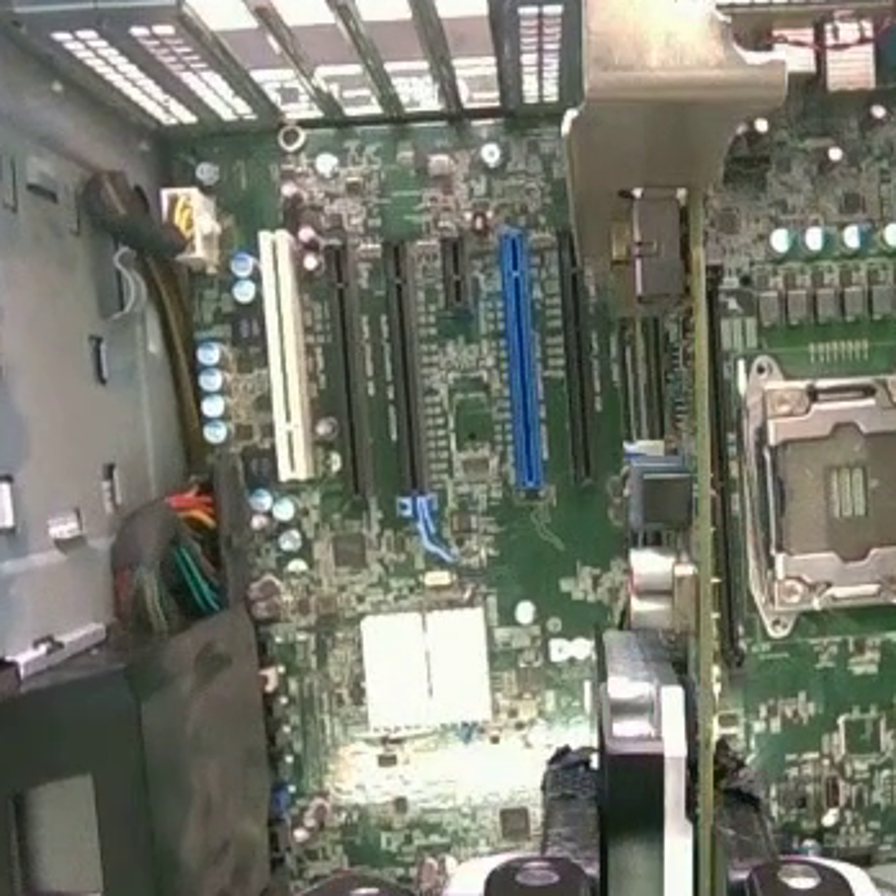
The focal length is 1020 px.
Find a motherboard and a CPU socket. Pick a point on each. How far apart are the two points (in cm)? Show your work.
Motherboard: at (457, 431), depth: about 36.5 cm
CPU socket: at (845, 457), depth: about 37.1 cm
Difference across the image: about 14.1 cm
Depth difference = 37.1 - 36.5 = 0.6 cm
Straight-line distance = sqrt(difference across the image^2 + depth difference^2) = sqrt(14.1^2 + 0.6^2) = 14.1 cm
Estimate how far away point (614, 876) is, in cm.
13.2
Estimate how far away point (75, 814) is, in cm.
23.8
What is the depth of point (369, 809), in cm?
37.2
